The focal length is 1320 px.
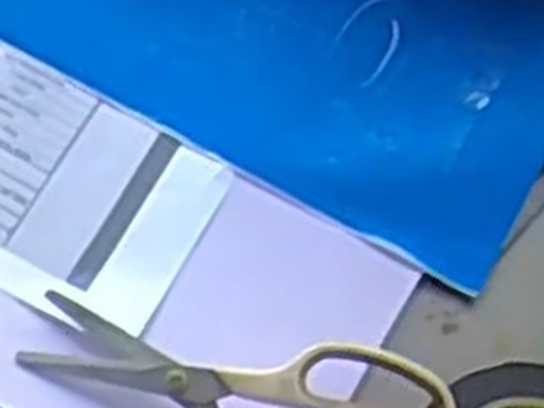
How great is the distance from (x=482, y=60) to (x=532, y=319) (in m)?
0.142

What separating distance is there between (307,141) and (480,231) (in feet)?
0.315

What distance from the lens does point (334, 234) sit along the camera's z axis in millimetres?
646

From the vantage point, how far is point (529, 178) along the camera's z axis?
2.207 ft

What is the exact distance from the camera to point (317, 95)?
689 millimetres

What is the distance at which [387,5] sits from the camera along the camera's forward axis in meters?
0.711

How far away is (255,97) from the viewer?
2.244 feet

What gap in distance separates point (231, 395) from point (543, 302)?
0.161 meters

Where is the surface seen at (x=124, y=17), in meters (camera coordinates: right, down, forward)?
(-0.077, -0.098, 0.690)

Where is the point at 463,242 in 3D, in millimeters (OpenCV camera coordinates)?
(92, 19, 658)

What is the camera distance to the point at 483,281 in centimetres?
65.1

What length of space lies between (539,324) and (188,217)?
0.173 m

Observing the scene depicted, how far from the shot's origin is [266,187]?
65.6 centimetres

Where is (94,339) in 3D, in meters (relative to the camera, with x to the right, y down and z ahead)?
(-0.081, 0.062, 0.596)

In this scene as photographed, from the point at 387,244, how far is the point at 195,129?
0.113 meters

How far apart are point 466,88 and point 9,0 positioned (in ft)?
0.789

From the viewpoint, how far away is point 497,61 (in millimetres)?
705

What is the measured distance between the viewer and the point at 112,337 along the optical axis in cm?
59.8
